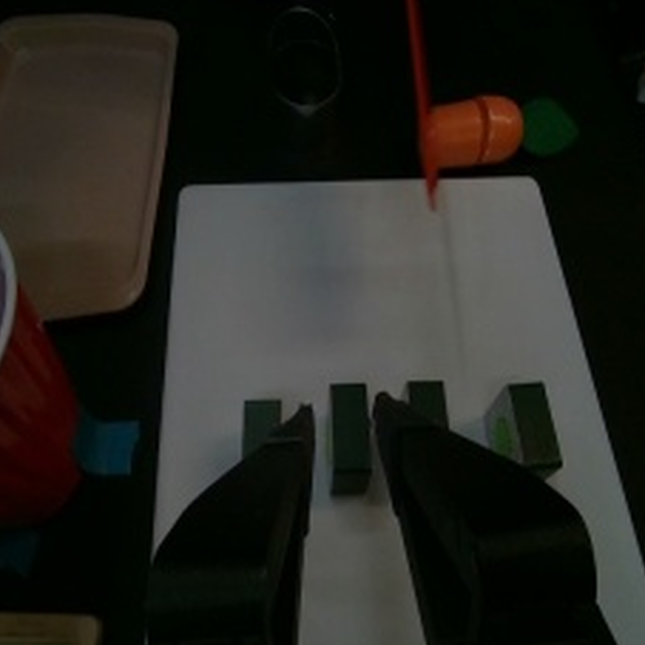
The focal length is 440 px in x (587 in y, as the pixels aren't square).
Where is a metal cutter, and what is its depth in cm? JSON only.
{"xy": [308, 55], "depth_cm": 34.9}
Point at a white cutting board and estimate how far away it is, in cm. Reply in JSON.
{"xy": [313, 268], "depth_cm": 28.3}
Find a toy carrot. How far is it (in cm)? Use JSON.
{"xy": [475, 126], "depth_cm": 29.9}
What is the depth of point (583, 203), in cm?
31.1
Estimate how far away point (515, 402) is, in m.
0.22
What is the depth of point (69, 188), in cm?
30.0
